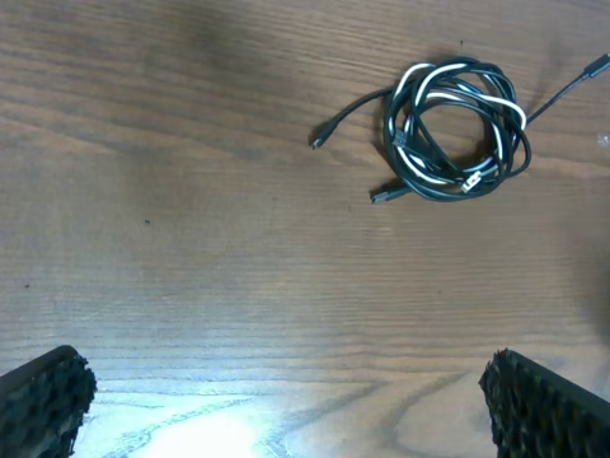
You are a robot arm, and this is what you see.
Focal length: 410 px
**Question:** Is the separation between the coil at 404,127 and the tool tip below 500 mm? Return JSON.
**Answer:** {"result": true}

